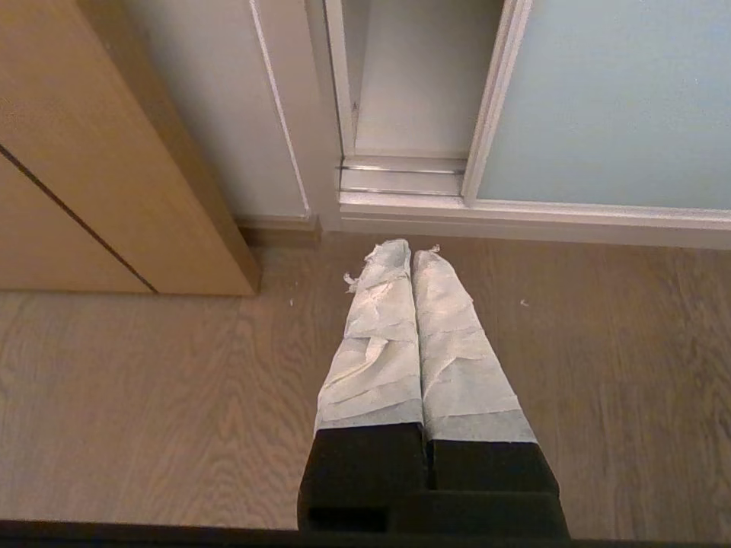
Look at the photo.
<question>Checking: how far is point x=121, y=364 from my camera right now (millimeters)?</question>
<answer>I'd estimate 748 millimetres.</answer>
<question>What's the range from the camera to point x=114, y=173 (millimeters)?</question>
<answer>About 477 millimetres.</answer>
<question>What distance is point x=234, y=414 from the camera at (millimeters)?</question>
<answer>Maybe 714 millimetres.</answer>
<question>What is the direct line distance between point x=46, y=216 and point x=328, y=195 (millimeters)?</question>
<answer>approx 365 millimetres</answer>
